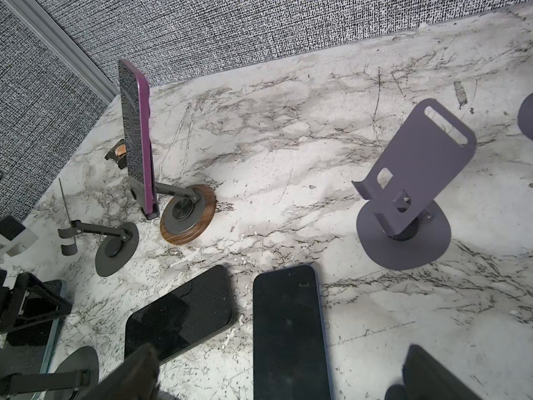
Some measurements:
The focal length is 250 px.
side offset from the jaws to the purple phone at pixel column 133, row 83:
Left 6 inches.
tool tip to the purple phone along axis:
8 inches.
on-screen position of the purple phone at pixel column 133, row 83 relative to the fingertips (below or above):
Above.
